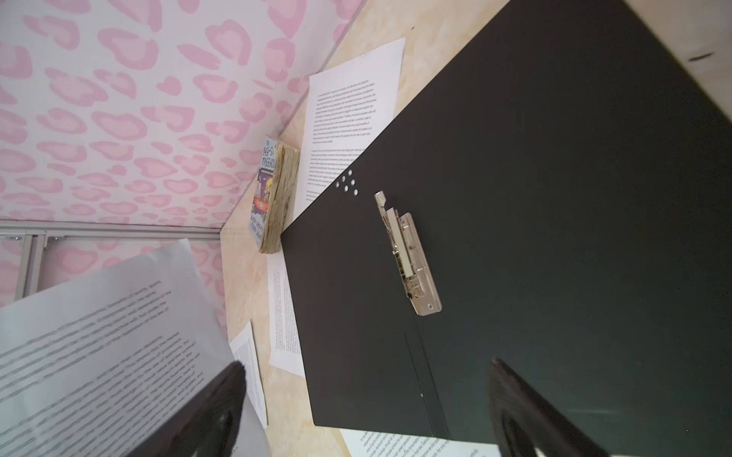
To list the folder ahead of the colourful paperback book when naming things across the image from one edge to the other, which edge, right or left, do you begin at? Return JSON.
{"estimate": "right"}
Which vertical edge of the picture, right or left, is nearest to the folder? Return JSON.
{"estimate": "right"}
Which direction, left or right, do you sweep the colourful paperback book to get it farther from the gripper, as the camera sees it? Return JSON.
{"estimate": "left"}
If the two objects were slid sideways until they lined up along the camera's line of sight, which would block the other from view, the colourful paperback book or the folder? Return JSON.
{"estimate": "the folder"}
